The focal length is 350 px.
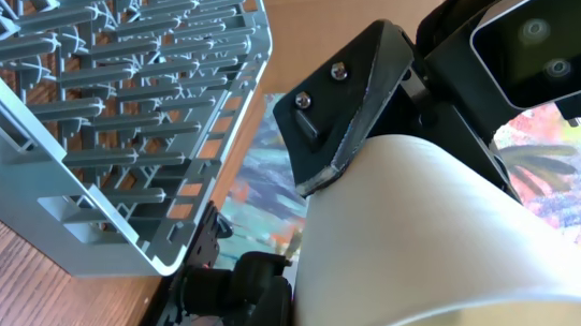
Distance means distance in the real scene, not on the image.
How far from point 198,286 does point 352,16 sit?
59.7 cm

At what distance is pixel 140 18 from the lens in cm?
43.5

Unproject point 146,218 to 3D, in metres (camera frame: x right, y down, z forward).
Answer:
(-0.159, 0.061, 0.385)

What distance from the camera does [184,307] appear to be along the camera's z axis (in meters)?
0.464

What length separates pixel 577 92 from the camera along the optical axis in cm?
13.2

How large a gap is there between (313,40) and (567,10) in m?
0.690

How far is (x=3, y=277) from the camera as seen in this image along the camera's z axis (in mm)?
283

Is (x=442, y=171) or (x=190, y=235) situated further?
(x=190, y=235)

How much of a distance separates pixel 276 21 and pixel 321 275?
0.769 m

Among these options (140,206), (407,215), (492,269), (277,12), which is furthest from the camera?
(277,12)

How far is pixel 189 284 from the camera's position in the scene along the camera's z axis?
18.20 inches

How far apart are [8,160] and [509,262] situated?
0.285 m

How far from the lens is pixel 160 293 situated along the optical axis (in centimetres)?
46.0

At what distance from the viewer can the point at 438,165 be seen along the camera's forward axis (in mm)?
101

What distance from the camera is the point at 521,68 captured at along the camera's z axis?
13.9 cm

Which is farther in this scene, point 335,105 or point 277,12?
point 277,12

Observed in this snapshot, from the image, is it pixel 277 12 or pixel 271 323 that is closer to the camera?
pixel 271 323

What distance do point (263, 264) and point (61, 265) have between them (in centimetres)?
21.6

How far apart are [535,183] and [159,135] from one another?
968 millimetres

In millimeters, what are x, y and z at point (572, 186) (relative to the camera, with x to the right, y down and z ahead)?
(754, 62, 910)

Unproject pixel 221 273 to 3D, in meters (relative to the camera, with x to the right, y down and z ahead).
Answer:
(-0.091, 0.147, 0.461)

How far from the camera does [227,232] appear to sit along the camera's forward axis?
0.625 meters

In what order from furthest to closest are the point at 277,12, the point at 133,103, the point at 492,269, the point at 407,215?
the point at 277,12 → the point at 133,103 → the point at 407,215 → the point at 492,269
